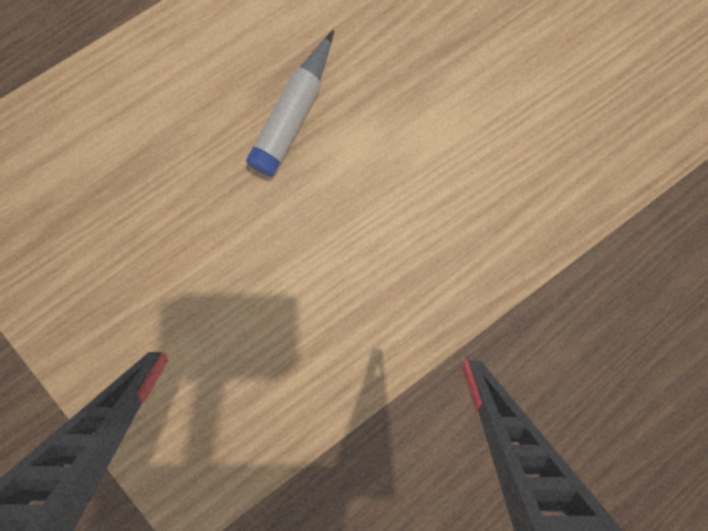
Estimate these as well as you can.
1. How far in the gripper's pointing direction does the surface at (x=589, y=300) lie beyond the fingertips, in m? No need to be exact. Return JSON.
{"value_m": 0.11}
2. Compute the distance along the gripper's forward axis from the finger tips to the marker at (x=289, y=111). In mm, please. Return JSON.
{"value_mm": 132}
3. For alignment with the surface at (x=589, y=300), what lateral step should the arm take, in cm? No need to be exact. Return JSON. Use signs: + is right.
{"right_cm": 17}
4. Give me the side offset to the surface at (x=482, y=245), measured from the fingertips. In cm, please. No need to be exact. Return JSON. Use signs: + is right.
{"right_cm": 9}
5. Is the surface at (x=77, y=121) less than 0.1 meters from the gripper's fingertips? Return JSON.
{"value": false}
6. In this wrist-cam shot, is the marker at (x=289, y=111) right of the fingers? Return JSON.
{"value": false}
